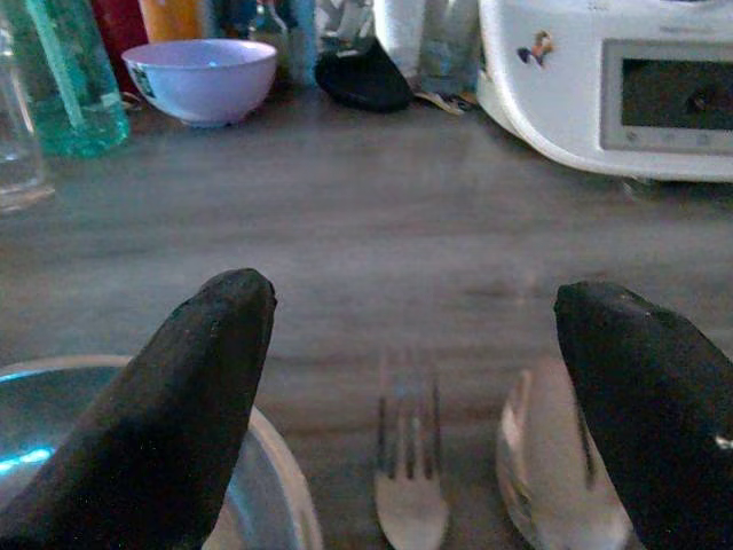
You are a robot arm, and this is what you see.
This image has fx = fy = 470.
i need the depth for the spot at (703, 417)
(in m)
0.059 m.
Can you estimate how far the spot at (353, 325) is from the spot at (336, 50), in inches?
14.0 in.
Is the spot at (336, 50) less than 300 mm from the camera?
No.
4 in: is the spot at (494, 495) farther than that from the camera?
Yes.
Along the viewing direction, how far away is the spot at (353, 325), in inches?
8.0 in.
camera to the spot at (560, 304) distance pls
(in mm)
100 mm.
